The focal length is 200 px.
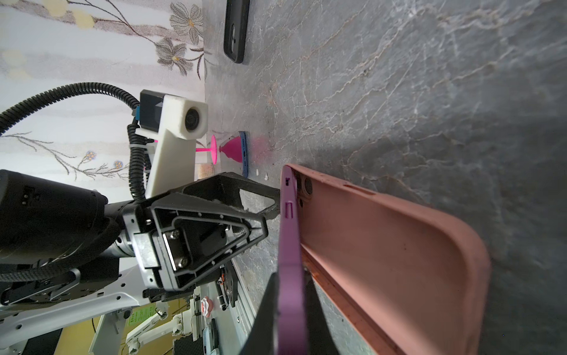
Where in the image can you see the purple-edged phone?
(290,261)

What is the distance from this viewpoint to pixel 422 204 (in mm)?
94

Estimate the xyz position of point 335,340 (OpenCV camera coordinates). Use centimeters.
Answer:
(3.4, 12.2, 15.3)

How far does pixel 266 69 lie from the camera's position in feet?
0.754

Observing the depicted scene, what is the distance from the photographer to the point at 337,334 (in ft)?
0.495

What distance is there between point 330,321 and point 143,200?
176mm

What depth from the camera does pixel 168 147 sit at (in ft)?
0.564

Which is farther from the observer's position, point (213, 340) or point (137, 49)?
point (213, 340)

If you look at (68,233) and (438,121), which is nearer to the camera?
(438,121)

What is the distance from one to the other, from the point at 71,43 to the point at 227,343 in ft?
2.661

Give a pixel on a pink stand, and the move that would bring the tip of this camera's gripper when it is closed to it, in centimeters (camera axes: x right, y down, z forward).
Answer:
(232, 151), offset (-10.7, -8.4, 27.7)

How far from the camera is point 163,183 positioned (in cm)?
17.9

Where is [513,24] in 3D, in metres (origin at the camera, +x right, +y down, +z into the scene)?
(0.073, -0.045, 0.066)

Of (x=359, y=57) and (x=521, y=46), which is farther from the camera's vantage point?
(x=359, y=57)

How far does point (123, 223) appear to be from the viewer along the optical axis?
187 mm

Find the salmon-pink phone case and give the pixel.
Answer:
(383,245)

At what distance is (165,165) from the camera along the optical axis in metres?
0.174

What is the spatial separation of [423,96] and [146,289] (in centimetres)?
48.7

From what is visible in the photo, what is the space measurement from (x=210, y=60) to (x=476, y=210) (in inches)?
23.31

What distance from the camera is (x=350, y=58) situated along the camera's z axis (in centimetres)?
12.5
